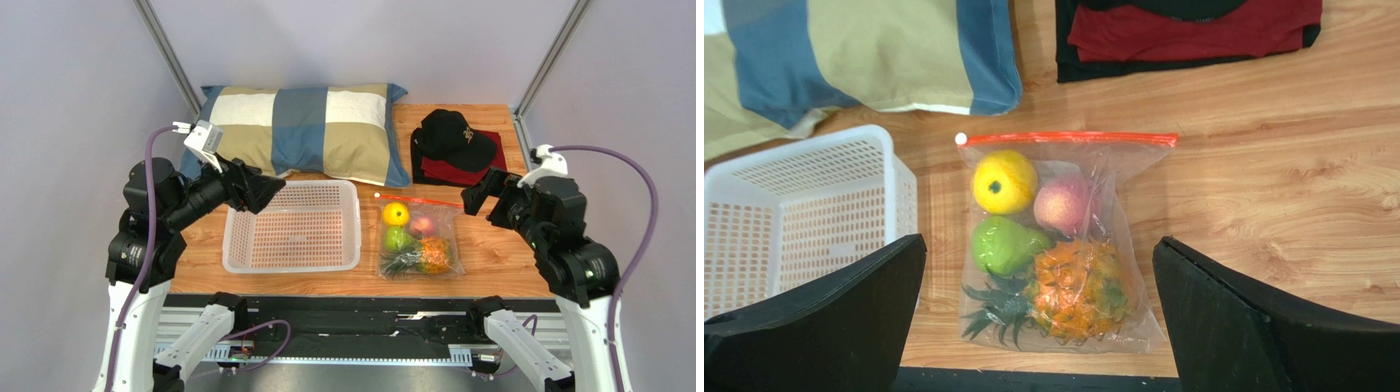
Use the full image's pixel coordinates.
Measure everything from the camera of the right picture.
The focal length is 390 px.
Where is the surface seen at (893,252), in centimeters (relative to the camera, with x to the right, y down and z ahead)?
(-5.0, 1.8, 12.3)

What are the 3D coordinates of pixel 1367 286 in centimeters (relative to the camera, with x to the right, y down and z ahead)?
(29.8, 8.5, 37.9)

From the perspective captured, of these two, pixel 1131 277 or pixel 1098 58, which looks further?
pixel 1098 58

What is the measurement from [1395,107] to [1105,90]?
29.2 cm

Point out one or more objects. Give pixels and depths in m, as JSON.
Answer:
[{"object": "green fruit", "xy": [1005, 246], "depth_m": 0.419}, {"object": "white slider", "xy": [961, 139], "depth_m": 0.496}, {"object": "yellow citrus", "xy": [1004, 180], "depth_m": 0.431}, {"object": "orange pineapple", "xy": [1078, 291], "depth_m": 0.366}]

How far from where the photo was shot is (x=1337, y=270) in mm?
389

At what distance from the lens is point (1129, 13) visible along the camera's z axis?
18.65 inches

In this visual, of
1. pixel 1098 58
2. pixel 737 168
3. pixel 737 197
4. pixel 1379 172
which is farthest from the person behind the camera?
pixel 737 197

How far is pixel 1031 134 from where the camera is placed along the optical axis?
46.2 cm

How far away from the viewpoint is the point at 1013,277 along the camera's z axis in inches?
15.99

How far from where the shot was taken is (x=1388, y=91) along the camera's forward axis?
0.403 meters

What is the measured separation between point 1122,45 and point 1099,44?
2.7cm

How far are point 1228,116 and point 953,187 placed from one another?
35.7cm

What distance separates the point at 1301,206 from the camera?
408 millimetres

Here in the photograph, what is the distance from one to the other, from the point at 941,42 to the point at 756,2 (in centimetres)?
27.9

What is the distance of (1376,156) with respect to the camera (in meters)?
0.396

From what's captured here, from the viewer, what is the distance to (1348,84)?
0.415 meters

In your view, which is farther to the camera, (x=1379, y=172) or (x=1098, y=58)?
(x=1098, y=58)
